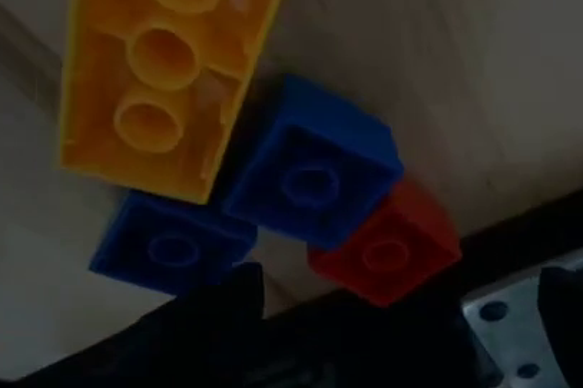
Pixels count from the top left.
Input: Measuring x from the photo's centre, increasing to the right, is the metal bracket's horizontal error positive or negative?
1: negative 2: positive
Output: 2
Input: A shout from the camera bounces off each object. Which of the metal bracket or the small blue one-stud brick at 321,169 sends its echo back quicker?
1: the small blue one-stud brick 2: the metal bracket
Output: 1
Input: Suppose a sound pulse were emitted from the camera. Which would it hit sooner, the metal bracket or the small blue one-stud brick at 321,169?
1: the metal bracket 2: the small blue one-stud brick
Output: 2
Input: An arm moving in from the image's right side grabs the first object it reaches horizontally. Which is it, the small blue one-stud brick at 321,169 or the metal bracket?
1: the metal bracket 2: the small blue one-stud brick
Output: 1
